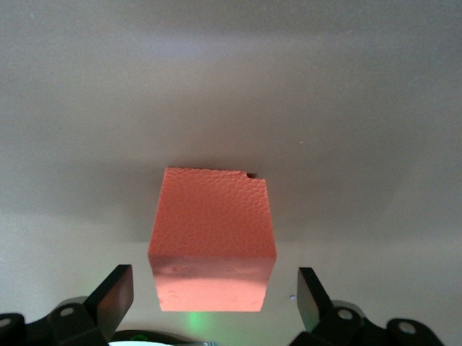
Operator: Guess the length of the orange block. Report lengths in mm. A rough figure will do.
Robot: 83
Operator: The orange block — how wide is it in reality? Report lengths in mm. A rough figure will do.
Robot: 59
